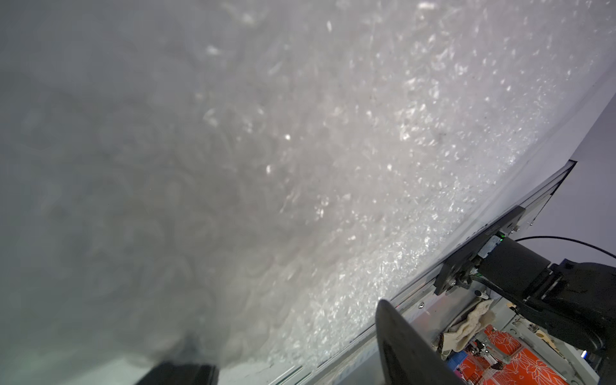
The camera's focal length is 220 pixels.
end effector tip to the bubble wrap located at (x=249, y=155) distance - 7.0cm.
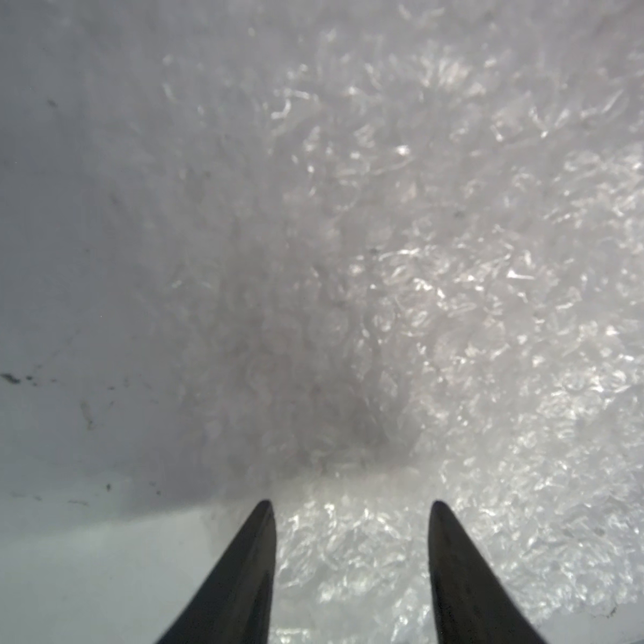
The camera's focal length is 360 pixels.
end effector tip to the bubble wrap located at (x=520, y=226) distance - 8.1cm.
